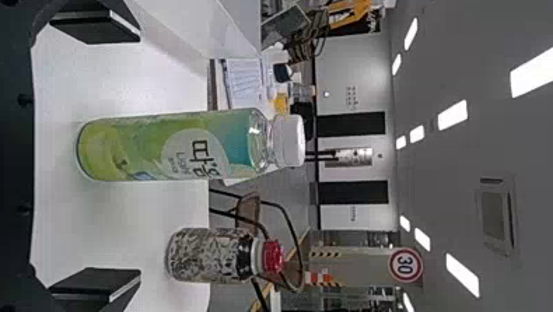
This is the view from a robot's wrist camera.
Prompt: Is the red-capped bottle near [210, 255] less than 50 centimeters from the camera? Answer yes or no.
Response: Yes

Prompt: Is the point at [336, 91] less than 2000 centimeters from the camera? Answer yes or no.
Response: Yes

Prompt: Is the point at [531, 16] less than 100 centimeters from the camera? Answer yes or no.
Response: No

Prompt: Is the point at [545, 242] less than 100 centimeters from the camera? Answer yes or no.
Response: No

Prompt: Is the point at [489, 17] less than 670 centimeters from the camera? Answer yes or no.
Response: Yes

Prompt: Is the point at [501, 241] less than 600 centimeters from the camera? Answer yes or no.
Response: Yes

